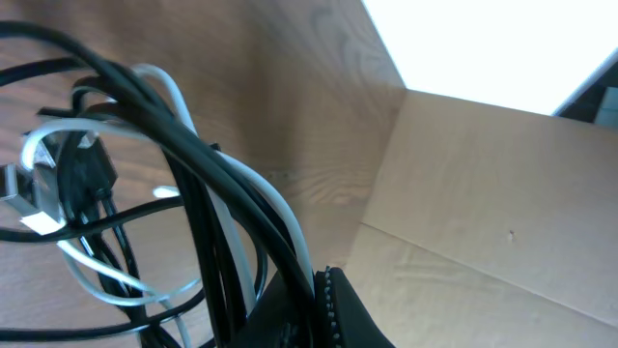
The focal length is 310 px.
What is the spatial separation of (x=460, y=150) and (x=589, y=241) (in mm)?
335

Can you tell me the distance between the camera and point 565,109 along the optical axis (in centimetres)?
69.1

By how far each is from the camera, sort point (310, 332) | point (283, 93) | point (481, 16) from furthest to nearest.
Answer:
point (481, 16) > point (283, 93) > point (310, 332)

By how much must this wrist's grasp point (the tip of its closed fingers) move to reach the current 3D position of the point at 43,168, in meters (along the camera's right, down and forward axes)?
(-0.118, -0.036, 0.043)

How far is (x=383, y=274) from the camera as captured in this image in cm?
88.6

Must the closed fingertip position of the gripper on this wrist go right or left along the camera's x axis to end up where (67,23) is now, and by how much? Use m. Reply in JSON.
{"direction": "left", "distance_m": 0.150}

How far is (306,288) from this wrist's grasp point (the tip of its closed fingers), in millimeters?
18

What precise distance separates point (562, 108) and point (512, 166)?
0.161m

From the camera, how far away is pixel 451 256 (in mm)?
811

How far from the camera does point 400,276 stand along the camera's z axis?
0.865 m

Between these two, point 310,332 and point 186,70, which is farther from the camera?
point 186,70

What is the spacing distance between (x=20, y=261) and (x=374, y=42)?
1.941 ft

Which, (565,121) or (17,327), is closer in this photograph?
(17,327)

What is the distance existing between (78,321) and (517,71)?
0.733 meters

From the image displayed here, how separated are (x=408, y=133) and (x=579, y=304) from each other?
0.548 metres

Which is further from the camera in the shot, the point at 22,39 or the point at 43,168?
the point at 22,39

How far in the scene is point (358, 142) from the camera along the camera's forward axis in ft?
2.298

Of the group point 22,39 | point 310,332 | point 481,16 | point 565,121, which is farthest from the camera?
point 565,121

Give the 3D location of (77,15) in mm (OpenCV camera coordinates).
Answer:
(-147, -100, 196)

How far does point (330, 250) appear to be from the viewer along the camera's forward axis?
2.546 feet

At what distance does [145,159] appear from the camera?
26.8 cm

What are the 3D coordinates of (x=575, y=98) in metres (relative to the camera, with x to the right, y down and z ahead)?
(0.526, -0.151, 0.616)

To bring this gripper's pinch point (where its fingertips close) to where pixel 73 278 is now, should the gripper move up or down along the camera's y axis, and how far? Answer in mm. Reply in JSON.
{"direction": "down", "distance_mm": 49}

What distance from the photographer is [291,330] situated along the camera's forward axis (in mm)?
64

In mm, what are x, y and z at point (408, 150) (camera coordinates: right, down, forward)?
(274, -67, 881)

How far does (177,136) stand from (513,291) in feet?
2.916

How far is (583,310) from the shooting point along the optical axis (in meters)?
0.681
